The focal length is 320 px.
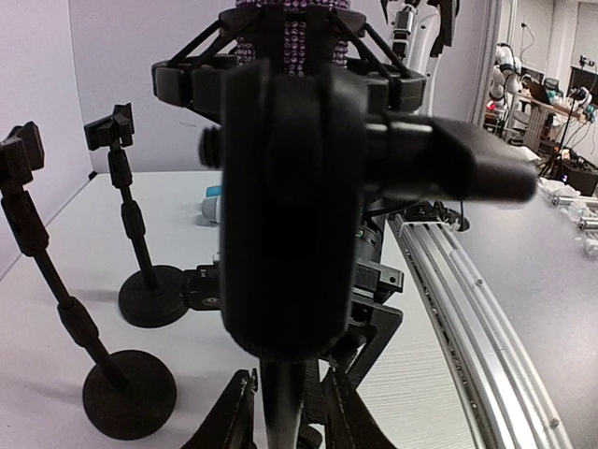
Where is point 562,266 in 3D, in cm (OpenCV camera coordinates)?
(52.9, 9.1, 45.8)

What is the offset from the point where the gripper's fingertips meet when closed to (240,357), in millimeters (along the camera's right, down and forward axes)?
(-57, 107, 247)

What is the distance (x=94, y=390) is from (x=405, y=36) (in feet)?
1.671

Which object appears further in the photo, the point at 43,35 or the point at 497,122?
the point at 497,122

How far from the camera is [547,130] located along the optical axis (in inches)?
96.28

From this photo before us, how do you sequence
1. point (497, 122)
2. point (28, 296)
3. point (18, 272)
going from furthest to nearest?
point (497, 122)
point (18, 272)
point (28, 296)

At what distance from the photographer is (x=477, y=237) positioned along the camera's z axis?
0.537 meters

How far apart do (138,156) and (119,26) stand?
346mm

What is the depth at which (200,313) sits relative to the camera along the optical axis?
39.2 cm

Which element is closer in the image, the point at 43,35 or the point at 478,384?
the point at 478,384

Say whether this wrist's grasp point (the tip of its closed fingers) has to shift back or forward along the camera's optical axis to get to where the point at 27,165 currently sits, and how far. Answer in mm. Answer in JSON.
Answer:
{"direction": "forward", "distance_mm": 45}

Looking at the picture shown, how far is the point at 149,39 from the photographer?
2.025ft

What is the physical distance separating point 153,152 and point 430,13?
2.332ft

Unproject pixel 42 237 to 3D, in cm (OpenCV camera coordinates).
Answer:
(-16.5, 1.2, 16.8)

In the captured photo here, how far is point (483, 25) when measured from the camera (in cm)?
61.1

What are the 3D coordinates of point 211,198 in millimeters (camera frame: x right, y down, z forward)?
(-141, -37, 559)

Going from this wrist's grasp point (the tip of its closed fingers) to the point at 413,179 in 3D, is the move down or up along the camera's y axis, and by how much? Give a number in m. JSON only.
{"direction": "up", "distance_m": 0.059}

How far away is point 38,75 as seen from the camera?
1.634 ft

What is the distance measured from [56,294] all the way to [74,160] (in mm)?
657

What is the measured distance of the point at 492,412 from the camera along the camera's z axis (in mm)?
254

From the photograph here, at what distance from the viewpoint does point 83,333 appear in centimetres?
21.0

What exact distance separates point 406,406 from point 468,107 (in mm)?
767

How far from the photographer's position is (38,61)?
0.486 meters

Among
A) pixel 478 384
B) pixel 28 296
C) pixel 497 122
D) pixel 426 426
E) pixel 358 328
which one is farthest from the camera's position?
pixel 497 122

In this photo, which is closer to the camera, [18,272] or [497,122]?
[18,272]

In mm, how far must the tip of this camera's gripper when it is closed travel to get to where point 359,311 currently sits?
84

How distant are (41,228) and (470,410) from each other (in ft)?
1.412
